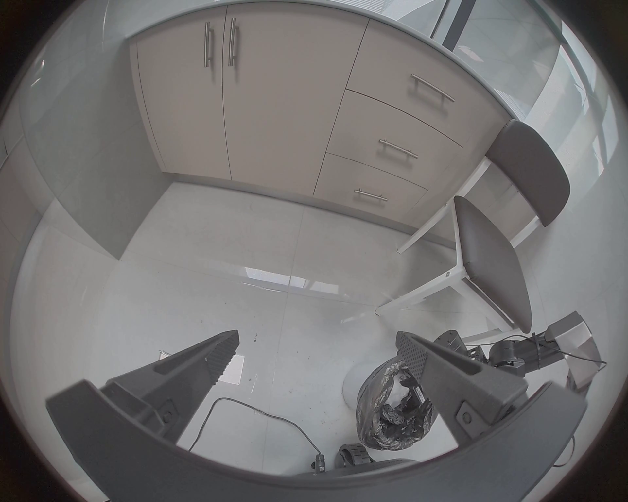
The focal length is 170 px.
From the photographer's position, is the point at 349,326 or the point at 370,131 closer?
the point at 370,131

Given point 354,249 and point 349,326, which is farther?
point 354,249

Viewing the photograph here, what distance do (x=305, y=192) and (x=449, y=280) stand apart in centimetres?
61.5

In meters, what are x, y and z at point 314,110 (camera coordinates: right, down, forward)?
(-0.001, -0.428, 0.421)

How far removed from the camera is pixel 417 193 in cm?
63.1

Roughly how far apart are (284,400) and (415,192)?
2.997 feet

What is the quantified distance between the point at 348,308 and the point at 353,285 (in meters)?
0.099

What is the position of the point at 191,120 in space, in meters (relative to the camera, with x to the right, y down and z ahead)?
(-0.448, -0.476, 0.425)

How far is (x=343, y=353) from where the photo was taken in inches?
21.14

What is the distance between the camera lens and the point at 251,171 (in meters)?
0.632

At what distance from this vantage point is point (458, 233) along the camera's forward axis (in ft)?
1.194

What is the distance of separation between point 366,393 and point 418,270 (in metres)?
0.697

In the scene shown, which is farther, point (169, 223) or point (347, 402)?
point (169, 223)

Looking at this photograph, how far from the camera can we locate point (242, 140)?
51.7 centimetres

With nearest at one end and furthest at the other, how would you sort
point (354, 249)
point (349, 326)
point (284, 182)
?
1. point (349, 326)
2. point (284, 182)
3. point (354, 249)

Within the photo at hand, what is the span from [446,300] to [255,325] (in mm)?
942

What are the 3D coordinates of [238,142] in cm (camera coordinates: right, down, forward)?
(-28.0, -40.1, 52.2)

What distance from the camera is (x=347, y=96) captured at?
374 mm

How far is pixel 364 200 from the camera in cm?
71.1

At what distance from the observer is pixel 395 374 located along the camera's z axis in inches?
12.25

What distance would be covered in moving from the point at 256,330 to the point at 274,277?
203mm

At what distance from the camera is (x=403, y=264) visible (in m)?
0.801

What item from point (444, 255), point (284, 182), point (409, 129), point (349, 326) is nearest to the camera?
point (409, 129)
